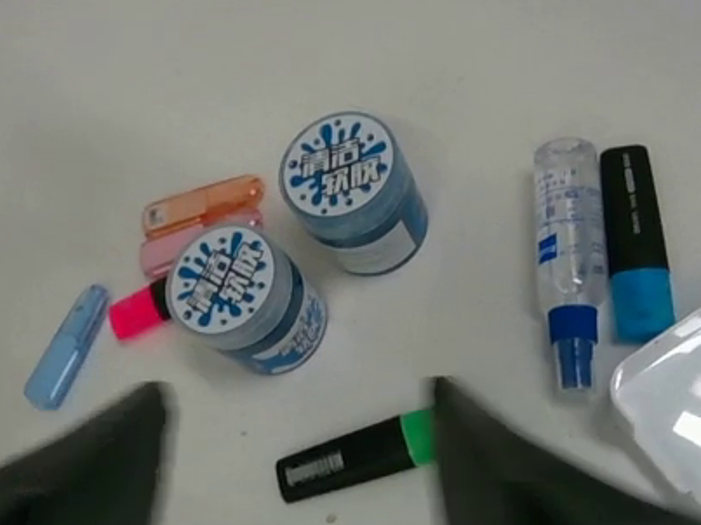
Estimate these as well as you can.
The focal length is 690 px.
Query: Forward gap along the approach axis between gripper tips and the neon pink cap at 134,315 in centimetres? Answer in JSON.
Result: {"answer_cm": 18.8}
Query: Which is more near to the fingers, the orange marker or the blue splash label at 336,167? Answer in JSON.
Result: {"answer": "blue splash label"}
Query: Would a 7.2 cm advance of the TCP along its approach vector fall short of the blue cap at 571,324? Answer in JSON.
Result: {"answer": true}
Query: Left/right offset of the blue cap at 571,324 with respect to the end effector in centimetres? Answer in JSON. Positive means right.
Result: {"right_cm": 12.4}
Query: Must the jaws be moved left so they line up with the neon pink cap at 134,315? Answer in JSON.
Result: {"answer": true}
